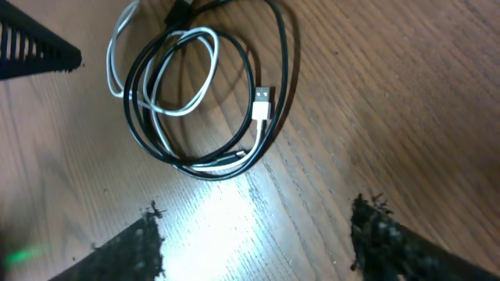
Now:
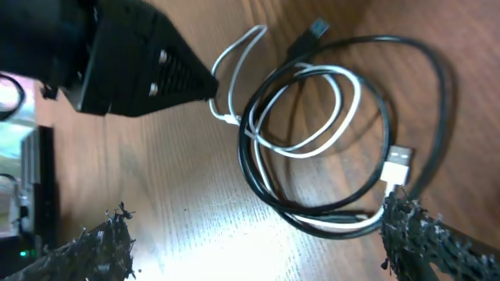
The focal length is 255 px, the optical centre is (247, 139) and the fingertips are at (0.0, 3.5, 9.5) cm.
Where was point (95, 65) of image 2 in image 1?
out of view
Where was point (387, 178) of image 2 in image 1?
[256, 116]
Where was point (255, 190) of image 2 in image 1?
[154, 155]
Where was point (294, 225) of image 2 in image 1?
[194, 177]
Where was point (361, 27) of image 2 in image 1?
out of view
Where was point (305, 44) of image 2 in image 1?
[179, 12]
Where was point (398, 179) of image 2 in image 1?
[264, 114]
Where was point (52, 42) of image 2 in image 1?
out of view
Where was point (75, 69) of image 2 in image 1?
out of view
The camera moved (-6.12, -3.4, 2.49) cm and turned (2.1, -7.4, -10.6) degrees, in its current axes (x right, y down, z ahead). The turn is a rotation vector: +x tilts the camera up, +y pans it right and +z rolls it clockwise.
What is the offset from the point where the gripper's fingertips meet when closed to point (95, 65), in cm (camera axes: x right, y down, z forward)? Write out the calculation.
Match in image 1: out of view, so can't triangulate
Depth by eye ≈ 12.6 cm
Right of the camera = (x - centre x) × depth / focal length = (95 - 247) × 12.6 / 255 = -7.5 cm
Down from the camera = (y - centre y) × depth / focal length = (65 - 139) × 12.6 / 255 = -3.7 cm
From the fingertips = (right, down, depth) - fingertips = (-7.5, -3.7, 12.6) - (0.0, 3.5, 9.5) = (-7.5, -7.2, 3.1) cm
Is that point where the fingertips would close? no
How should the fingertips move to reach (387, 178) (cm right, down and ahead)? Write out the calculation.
Match in image 1: (256, 116)
Lens distortion: small
Without the rotation = (256, 116) rotated by (-2.1, 7.4, 10.6) degrees = (292, 130)
Disparity in x = 292 - 387 = -95 px
Pixels from centre = 292 - 247 = 45 px
Depth = (focal length × move right - pixels from centre × move ahead) / disparity = (255 × (-6.12) - 45 × 2.49) / (-95) = (-1560.6 - 112.05) / (-95) = -1672.65 / (-95) = 17.6 cm
Right of the camera = (x - centre x) × depth / focal length = (387 - 247) × 17.6 / 255 = 9.7 cm
Down from the camera = (y - centre y) × depth / focal length = (178 - 139) × 17.6 / 255 = 2.7 cm
From the fingertips = (right, down, depth) - fingertips = (9.7, 2.7, 17.6) - (0.0, 3.5, 9.5) = (9.7, -0.8, 8.1) cm
Is that point where the fingertips would close? no
